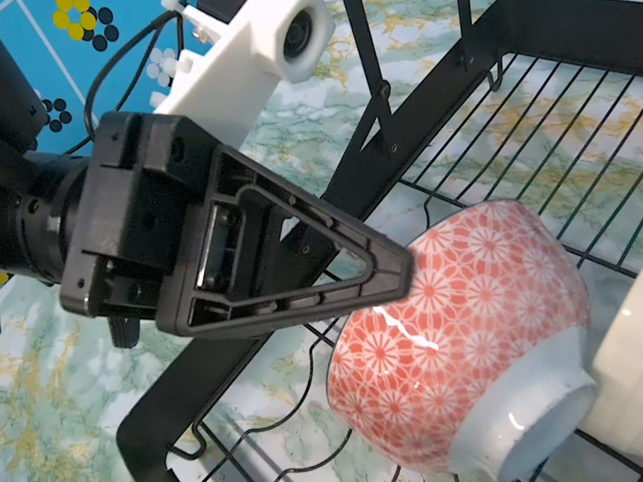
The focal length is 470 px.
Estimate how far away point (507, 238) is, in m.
0.180
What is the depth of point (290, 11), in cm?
18.4
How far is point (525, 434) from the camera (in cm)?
16.1
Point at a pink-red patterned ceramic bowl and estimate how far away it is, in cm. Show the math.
Position in the image: (457, 378)
Opposite edges: (391, 458), (563, 251)
Size in the image = √((563 − 391)² + (458 − 251)²) = 269 px
Actual size ≈ 10.0 cm
Distance = focal length × actual size / size in the image = 470 × 10.0 / 269 = 17.5 cm
